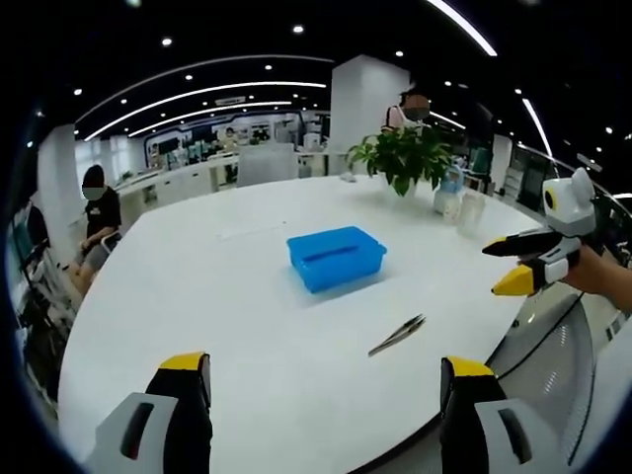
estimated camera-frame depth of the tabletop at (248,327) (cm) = 30
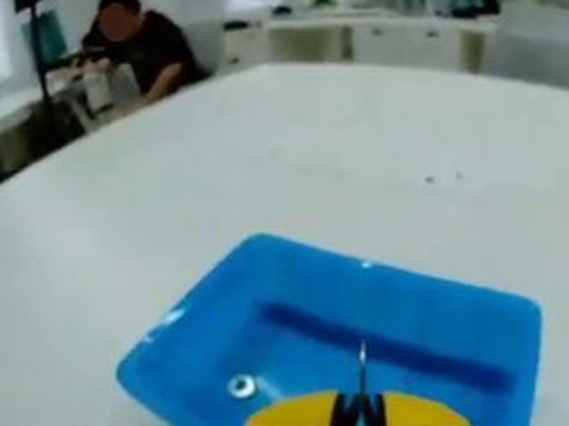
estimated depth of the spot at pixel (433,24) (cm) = 210
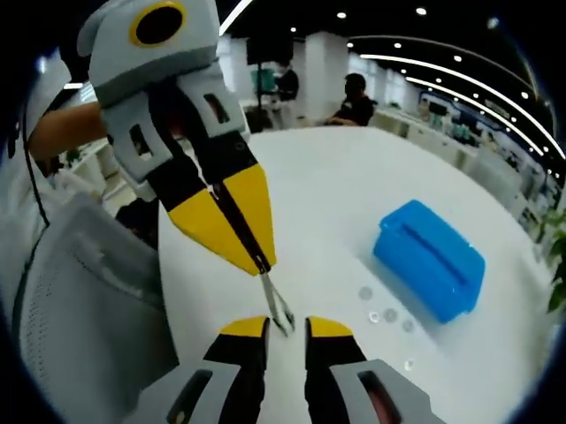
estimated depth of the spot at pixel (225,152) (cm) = 8
